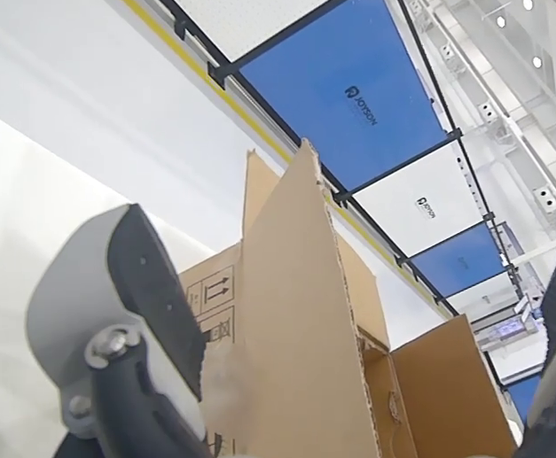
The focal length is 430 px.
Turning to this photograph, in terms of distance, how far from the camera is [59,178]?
1.499ft

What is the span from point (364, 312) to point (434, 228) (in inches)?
142.18

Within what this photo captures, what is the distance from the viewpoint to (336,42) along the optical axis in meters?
2.373

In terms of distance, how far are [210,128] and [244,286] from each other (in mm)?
1950

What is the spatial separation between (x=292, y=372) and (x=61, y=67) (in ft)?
5.075

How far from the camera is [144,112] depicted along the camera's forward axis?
5.723 feet

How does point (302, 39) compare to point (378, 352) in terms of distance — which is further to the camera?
point (302, 39)

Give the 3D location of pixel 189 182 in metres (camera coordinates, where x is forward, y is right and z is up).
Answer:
(1.791, -0.348, 0.188)

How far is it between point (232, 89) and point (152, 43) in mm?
639

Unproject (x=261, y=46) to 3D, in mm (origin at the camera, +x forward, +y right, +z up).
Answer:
(2380, -93, 1021)

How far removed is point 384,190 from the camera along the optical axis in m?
3.382

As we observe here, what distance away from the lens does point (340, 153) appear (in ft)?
9.962

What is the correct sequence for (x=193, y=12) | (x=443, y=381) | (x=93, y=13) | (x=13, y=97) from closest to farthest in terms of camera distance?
(x=443, y=381) → (x=13, y=97) → (x=93, y=13) → (x=193, y=12)

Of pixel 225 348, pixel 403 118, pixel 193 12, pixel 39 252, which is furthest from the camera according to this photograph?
pixel 403 118

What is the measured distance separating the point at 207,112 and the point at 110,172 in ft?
2.936

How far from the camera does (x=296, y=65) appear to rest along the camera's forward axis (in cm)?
247.2

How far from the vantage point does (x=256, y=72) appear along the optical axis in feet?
8.196

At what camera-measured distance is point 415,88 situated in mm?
2644

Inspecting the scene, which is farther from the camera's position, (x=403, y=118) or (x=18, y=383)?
(x=403, y=118)

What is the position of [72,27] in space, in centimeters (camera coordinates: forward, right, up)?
(161.1, -72.9, 72.1)

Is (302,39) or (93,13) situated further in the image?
(302,39)

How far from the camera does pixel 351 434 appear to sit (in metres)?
0.170

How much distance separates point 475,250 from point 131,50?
3.774m
